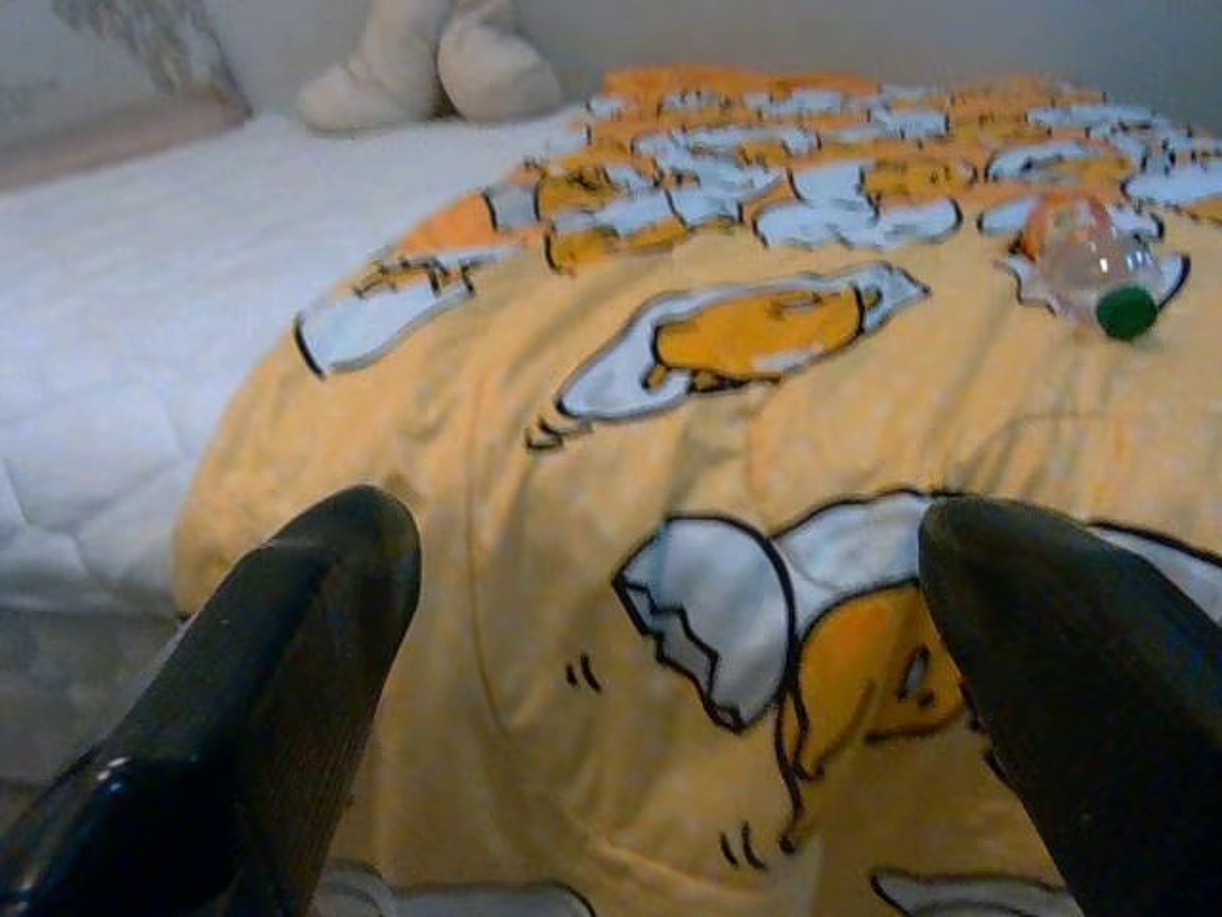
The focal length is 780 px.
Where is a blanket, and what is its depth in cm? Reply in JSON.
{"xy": [669, 386], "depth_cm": 44.7}
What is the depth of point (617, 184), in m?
0.83
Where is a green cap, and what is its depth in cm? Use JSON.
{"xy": [1127, 310], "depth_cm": 44.3}
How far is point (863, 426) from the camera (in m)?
0.41
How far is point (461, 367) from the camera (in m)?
0.48
